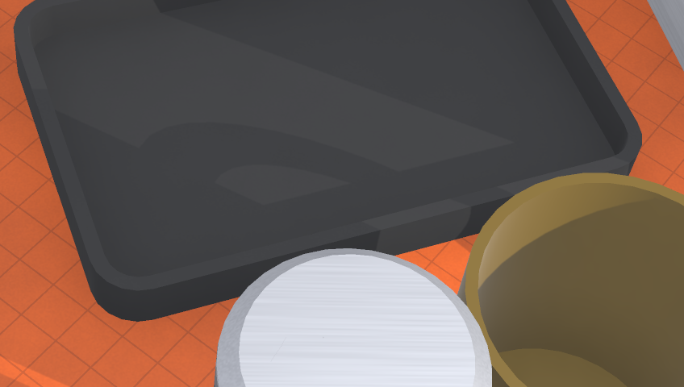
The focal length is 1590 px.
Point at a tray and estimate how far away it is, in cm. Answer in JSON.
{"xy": [300, 129], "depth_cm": 49.5}
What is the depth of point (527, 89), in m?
0.515
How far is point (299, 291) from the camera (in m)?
0.307
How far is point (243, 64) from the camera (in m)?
0.508
